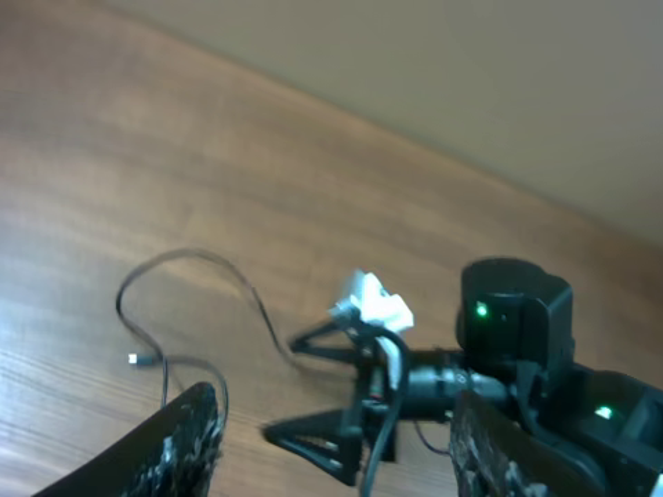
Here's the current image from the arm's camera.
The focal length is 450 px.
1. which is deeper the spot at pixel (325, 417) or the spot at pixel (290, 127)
Measured from the camera, the farther of the spot at pixel (325, 417) and the spot at pixel (290, 127) is the spot at pixel (290, 127).
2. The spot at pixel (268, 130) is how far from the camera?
The scene depth at the spot at pixel (268, 130) is 66.5 centimetres.
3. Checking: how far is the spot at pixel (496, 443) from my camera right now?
In this image, the depth of the spot at pixel (496, 443) is roughly 6.8 centimetres.
